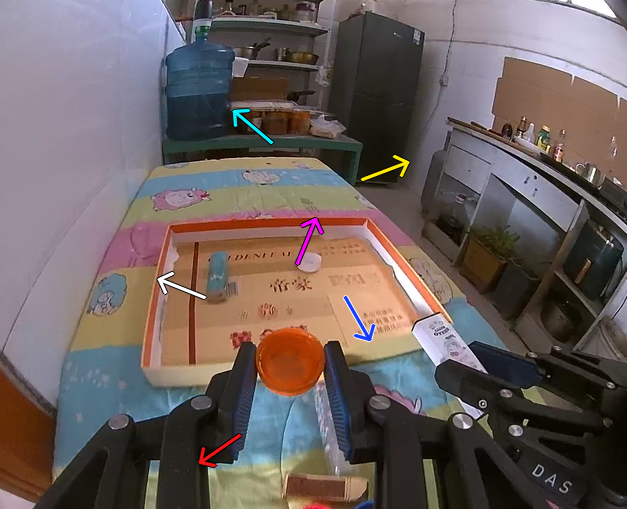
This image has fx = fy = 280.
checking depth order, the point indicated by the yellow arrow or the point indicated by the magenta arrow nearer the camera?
the point indicated by the magenta arrow
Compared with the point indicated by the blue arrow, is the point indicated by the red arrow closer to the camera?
yes
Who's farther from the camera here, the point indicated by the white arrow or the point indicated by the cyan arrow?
the point indicated by the cyan arrow
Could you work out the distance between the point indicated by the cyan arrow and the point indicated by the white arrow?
around 93.6 centimetres
